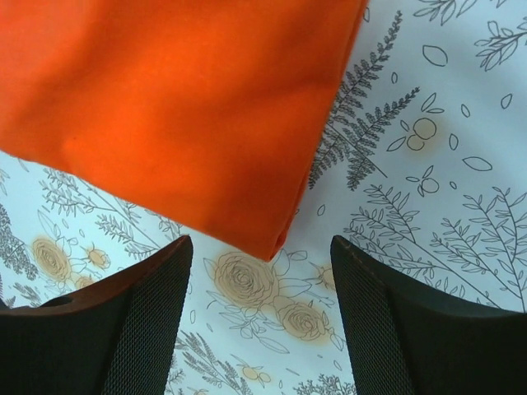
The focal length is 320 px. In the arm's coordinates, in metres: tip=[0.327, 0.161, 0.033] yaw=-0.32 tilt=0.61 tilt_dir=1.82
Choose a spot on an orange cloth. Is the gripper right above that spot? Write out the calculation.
Orange cloth: pixel (185, 106)
Going straight down, the gripper lands at: (268, 232)
Offset right in the image ≈ -0.037 m
Offset up in the image ≈ 0.060 m
Image right, in the arm's axes = (cos(yaw), sin(yaw)) = (cos(-0.32), sin(-0.32)) = (0.949, -0.315)
Image up, in the arm's axes = (-sin(yaw), cos(yaw)) = (0.315, 0.949)
Move = offset right * image right + offset up * image up = -0.037 * (0.949, -0.315) + 0.060 * (0.315, 0.949) = (-0.016, 0.069) m
New position = tip + move = (0.327, 0.161) + (-0.016, 0.069) = (0.311, 0.230) m
Length of the move = sqrt((-0.016)^2 + 0.069^2) = 0.071 m
Lined up (within 0.02 m)? 0.071 >= 0.02, so no
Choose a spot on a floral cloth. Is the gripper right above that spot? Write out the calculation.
Floral cloth: pixel (416, 178)
Going straight down, the gripper lands at: (268, 232)
Offset right in the image ≈ 0.062 m
Offset up in the image ≈ 0.032 m
Image right, in the arm's axes = (cos(yaw), sin(yaw)) = (cos(-0.32), sin(-0.32)) = (0.949, -0.315)
Image up, in the arm's axes = (-sin(yaw), cos(yaw)) = (0.315, 0.949)
Move = offset right * image right + offset up * image up = 0.062 * (0.949, -0.315) + 0.032 * (0.315, 0.949) = (0.069, 0.011) m
New position = tip + move = (0.327, 0.161) + (0.069, 0.011) = (0.396, 0.172) m
Length of the move = sqrt(0.069^2 + 0.011^2) = 0.070 m
Lined up (within 0.02 m)? 0.070 >= 0.02, so no
